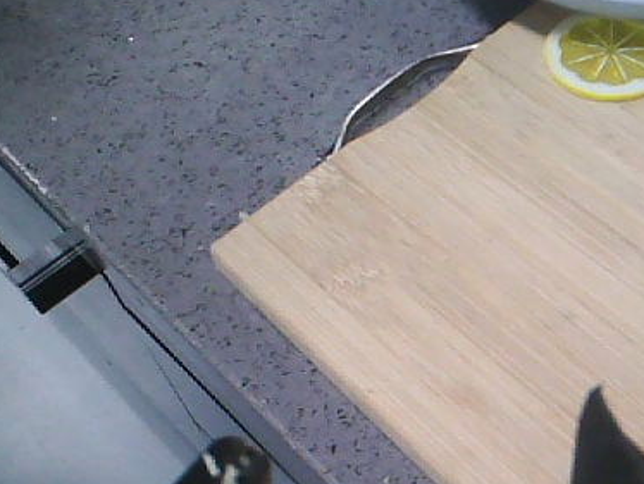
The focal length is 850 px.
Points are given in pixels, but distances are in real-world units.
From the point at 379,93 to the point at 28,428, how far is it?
93.9 centimetres

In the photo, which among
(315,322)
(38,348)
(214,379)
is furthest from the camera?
(38,348)

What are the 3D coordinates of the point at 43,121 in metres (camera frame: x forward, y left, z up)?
(0.421, 0.131, 0.057)

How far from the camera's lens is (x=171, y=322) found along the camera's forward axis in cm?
35.2

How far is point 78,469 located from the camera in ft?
3.747

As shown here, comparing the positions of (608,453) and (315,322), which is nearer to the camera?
(608,453)

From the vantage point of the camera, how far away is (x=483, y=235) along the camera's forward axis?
0.340m

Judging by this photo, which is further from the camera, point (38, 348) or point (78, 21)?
point (38, 348)

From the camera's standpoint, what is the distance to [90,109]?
42.2cm

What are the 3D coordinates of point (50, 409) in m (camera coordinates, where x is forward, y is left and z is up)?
(1.195, 0.367, -0.228)

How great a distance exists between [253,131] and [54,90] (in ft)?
0.342

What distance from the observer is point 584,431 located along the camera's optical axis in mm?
108

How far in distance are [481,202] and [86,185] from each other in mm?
178

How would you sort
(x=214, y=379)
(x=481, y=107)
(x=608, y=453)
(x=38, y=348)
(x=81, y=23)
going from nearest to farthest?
1. (x=608, y=453)
2. (x=214, y=379)
3. (x=481, y=107)
4. (x=81, y=23)
5. (x=38, y=348)

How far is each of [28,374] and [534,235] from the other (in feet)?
3.396

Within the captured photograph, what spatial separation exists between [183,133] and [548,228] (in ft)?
0.582

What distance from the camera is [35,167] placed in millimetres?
404

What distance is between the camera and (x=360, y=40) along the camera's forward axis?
17.03 inches

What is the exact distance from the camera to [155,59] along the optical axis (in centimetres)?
43.8

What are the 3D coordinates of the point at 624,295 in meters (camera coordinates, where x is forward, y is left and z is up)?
(0.318, -0.116, -0.020)

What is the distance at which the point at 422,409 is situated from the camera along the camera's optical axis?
302 mm

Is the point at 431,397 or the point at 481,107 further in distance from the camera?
the point at 481,107

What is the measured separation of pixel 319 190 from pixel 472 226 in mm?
67
